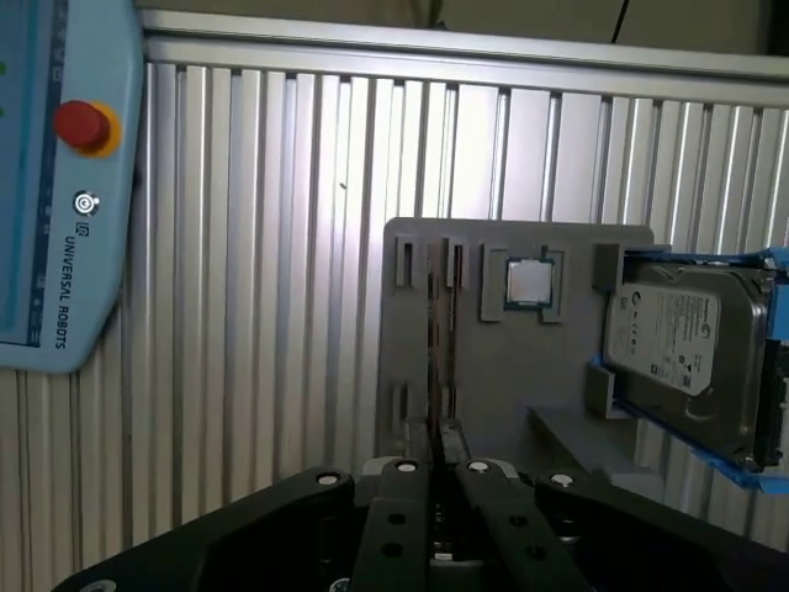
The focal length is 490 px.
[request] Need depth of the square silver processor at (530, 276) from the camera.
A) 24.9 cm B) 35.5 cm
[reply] B
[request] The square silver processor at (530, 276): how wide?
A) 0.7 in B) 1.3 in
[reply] B
